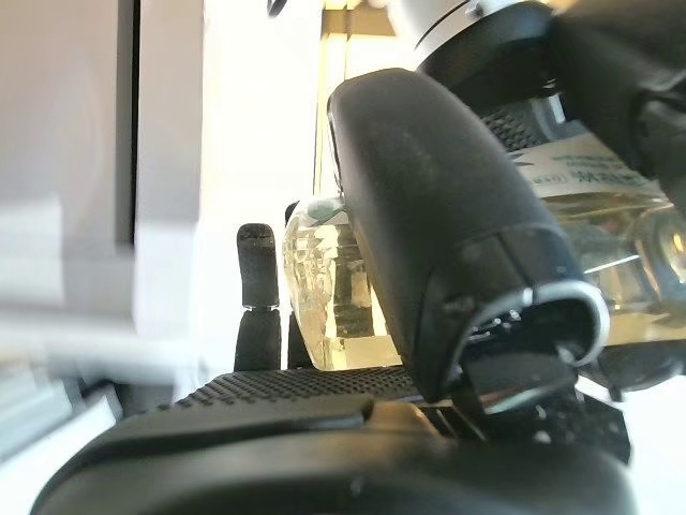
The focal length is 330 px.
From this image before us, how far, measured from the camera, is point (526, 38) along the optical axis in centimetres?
12.2

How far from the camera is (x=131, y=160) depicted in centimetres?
23.3

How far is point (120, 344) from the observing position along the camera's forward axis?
25.1 centimetres

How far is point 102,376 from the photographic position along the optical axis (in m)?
0.31

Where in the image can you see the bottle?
[321,305]
